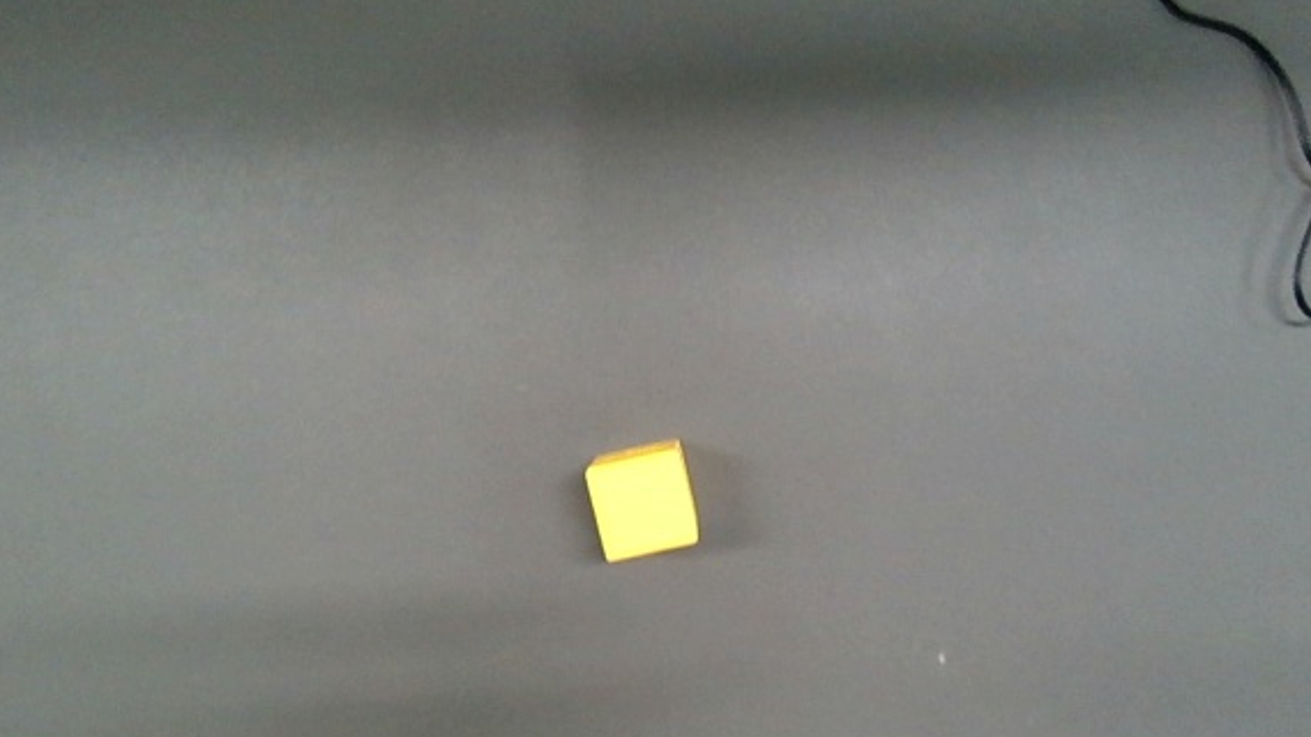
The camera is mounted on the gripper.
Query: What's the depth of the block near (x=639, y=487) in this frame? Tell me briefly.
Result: Around 456 mm.
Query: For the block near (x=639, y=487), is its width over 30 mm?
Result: yes
